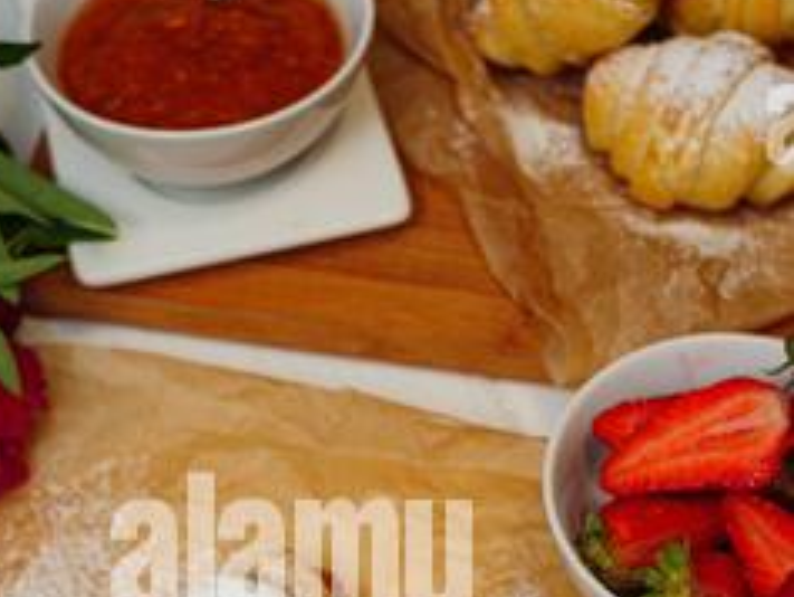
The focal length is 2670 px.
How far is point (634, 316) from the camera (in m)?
0.856
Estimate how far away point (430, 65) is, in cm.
92.9
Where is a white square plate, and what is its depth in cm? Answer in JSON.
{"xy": [232, 212], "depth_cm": 89.6}
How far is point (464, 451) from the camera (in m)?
0.851
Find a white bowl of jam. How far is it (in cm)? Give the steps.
Location: (202, 45)
Edge pixels: (35, 62), (373, 28)
Apparent size = sqrt((373 - 35)**2 + (62 - 28)**2) = 340 px
Actual size ~ 11.3 cm
Depth = focal length * actual size / apparent size = 2670 * 11.3 / 340 = 88.7 cm
